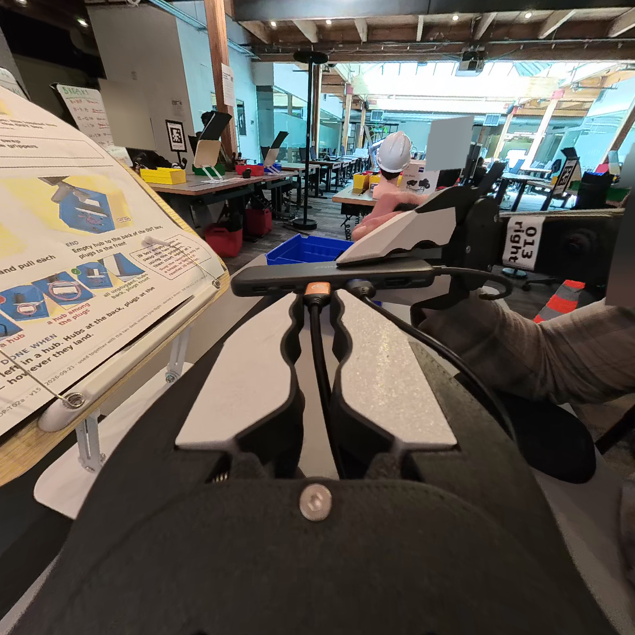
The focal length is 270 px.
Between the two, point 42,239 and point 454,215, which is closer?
point 454,215

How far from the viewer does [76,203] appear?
27.3 cm

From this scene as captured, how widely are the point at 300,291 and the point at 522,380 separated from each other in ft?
1.250

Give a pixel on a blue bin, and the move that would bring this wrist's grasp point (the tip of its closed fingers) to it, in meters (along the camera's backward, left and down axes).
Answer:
[302, 249], offset (-0.674, 0.047, -0.199)

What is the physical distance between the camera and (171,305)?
0.277 m

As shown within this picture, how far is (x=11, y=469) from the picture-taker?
6.34 inches

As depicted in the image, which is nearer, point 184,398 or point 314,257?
point 184,398

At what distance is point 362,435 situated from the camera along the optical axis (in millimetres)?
67

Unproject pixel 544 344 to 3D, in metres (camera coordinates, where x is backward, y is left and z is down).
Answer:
(-0.362, -0.308, 0.036)

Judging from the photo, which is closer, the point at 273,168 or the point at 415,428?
the point at 415,428

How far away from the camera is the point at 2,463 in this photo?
160 mm

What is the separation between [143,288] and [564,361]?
518 mm

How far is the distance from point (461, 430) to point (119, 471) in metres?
0.079

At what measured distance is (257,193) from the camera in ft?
11.083

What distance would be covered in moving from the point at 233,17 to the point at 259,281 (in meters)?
5.244

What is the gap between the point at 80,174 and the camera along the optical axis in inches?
11.52

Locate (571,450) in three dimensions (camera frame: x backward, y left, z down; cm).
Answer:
(-34.4, -32.8, 17.2)

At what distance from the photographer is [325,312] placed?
631mm

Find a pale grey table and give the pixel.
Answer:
[159,352]
